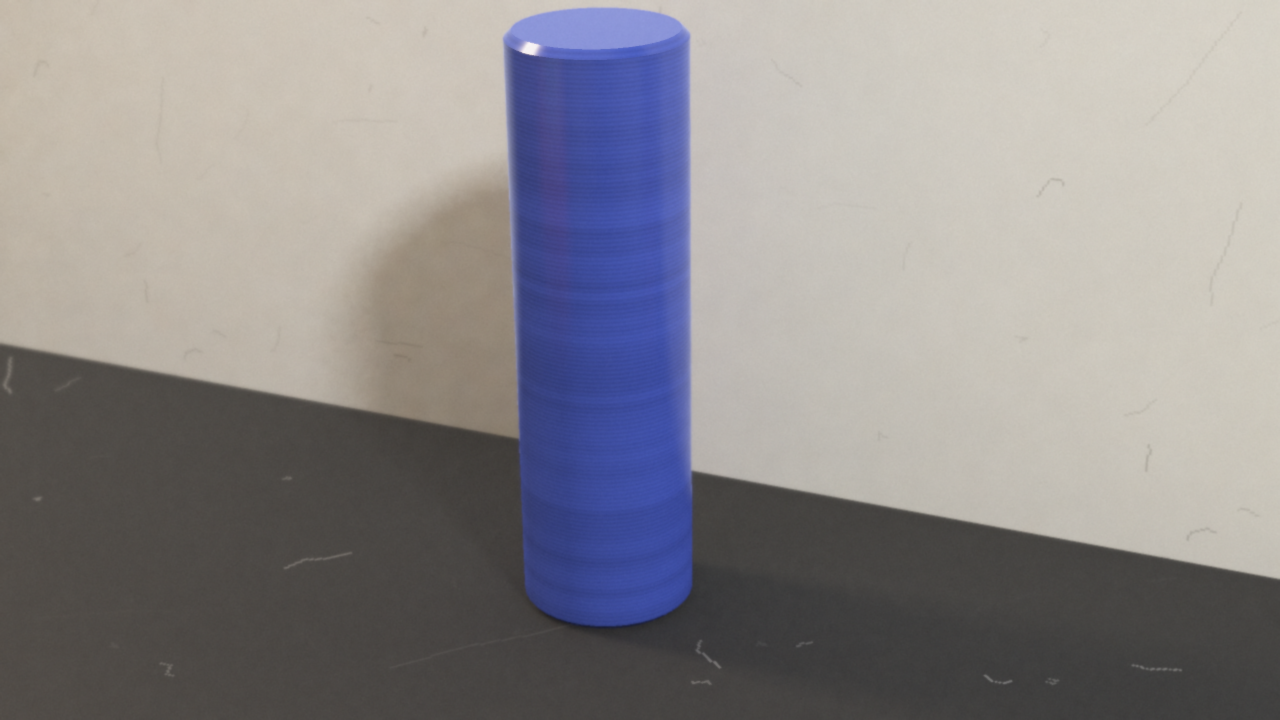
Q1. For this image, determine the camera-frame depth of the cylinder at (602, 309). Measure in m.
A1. 0.272 m.

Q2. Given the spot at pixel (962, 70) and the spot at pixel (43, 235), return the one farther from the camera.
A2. The spot at pixel (43, 235).

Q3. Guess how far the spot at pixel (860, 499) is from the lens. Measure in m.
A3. 0.329 m.

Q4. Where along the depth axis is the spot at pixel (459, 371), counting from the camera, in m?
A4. 0.353 m.

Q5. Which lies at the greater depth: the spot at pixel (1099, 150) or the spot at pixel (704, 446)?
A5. The spot at pixel (704, 446).

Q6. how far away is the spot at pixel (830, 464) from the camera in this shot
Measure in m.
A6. 0.329 m.

